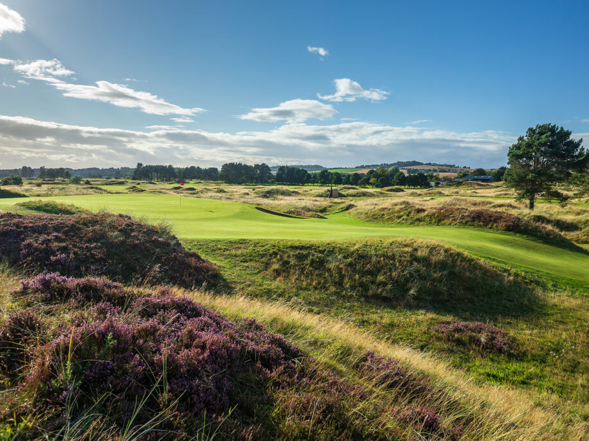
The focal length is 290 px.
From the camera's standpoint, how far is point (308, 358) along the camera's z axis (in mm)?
4106

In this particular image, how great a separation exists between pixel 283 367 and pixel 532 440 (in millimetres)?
3056

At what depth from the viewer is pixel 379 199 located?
47.8 metres

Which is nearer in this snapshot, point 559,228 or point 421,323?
point 421,323

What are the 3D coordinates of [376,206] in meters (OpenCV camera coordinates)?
(10.11, -1.63, 35.26)

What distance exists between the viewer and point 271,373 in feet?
11.1

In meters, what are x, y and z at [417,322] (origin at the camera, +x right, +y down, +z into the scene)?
(4.08, 3.37, 9.42)

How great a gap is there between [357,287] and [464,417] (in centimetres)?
796

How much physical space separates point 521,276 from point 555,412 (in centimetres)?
990

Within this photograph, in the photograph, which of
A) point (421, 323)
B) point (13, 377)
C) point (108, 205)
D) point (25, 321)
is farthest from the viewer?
point (108, 205)

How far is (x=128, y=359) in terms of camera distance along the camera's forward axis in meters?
2.97

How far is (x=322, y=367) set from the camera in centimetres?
394

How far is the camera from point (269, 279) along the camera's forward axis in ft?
37.5

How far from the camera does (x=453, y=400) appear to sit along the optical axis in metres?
3.92

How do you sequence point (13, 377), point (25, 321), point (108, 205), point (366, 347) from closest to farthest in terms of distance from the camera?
point (13, 377)
point (25, 321)
point (366, 347)
point (108, 205)

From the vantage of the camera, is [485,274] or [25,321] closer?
[25,321]

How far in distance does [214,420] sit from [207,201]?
36.5m

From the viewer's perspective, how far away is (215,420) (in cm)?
262

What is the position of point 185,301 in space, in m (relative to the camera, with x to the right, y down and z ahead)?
(-1.84, 1.37, 5.05)

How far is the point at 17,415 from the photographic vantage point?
2306 millimetres

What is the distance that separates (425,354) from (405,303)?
415cm

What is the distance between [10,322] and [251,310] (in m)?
3.88

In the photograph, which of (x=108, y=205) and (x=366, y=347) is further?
(x=108, y=205)
